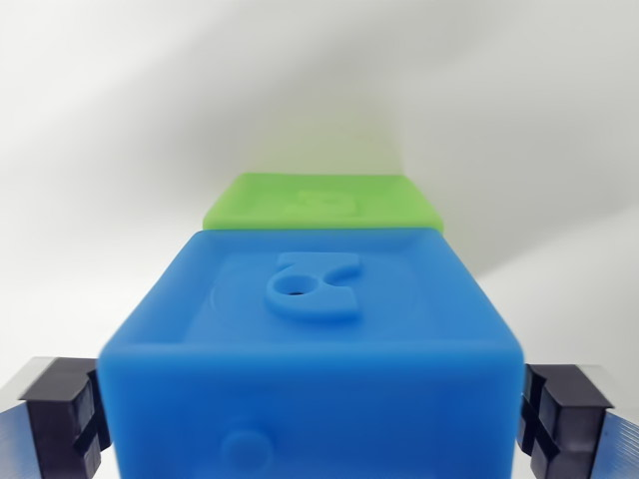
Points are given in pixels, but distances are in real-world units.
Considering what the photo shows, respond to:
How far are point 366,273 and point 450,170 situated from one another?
8.4cm

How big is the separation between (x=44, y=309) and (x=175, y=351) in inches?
5.34

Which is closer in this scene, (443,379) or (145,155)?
(443,379)

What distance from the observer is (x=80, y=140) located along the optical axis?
159 millimetres

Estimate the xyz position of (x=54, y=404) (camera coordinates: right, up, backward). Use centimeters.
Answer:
(-4.7, -2.8, -8.8)

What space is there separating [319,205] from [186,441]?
0.072 metres

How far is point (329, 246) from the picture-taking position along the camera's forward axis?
0.101m

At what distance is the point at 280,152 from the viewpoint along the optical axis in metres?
0.159

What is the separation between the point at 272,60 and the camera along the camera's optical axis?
5.95 inches

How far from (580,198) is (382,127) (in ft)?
0.223

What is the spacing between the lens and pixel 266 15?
147 millimetres

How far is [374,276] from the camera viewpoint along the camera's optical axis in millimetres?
87

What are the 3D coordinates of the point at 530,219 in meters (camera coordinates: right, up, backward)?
(0.066, 0.007, -0.166)

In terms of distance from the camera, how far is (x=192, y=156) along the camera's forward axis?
0.524 ft

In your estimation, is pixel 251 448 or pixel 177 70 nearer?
pixel 251 448

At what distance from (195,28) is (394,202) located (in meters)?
0.078

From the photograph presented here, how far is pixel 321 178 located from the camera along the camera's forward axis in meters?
0.158

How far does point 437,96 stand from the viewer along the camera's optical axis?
15.4cm

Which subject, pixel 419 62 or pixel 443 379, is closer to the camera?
pixel 443 379

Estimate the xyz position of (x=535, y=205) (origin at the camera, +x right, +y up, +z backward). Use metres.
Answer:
(0.067, 0.012, -0.164)

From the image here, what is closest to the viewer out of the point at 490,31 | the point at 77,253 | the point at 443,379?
the point at 443,379

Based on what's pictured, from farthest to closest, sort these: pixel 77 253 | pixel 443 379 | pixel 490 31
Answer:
1. pixel 77 253
2. pixel 490 31
3. pixel 443 379

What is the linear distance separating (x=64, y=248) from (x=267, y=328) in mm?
127
